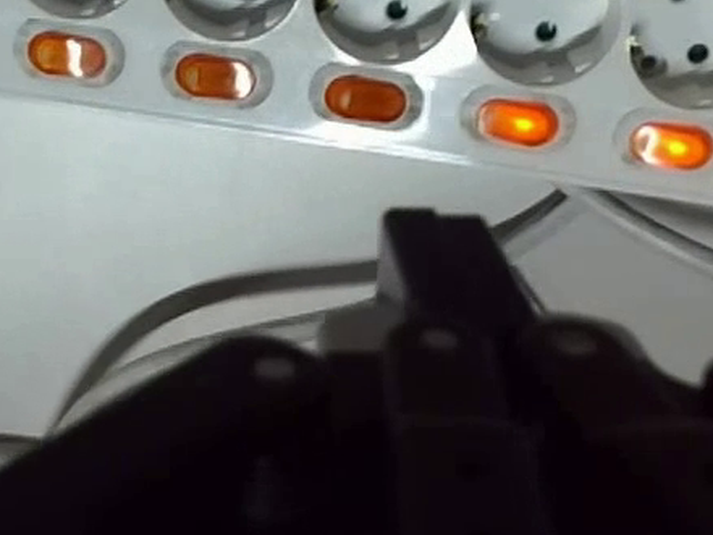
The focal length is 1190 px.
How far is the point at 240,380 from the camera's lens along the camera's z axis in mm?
118

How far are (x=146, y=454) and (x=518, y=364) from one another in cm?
4.4

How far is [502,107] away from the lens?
330 millimetres

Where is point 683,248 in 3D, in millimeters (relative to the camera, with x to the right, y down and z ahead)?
(100, -7, 380)

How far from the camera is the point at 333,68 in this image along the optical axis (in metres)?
0.33

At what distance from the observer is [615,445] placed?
108 millimetres

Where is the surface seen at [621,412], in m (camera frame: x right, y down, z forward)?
(0.025, 0.013, 0.117)

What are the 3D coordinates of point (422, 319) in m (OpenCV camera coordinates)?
(0.007, 0.006, 0.136)

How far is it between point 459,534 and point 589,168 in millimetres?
258

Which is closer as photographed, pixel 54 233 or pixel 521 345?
pixel 521 345

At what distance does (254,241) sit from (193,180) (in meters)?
0.03

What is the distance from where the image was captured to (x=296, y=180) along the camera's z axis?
1.265 feet

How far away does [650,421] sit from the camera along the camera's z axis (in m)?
0.11

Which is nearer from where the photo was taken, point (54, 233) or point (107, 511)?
point (107, 511)

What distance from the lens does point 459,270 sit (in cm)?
15.1

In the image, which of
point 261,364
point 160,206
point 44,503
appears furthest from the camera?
point 160,206

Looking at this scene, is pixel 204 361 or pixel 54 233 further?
pixel 54 233

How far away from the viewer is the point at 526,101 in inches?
12.99

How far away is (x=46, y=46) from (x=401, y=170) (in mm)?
124

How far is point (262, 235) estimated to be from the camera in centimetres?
39.3

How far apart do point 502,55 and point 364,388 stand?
222 mm

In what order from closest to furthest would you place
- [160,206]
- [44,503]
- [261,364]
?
[44,503]
[261,364]
[160,206]

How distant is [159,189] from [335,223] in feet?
0.19
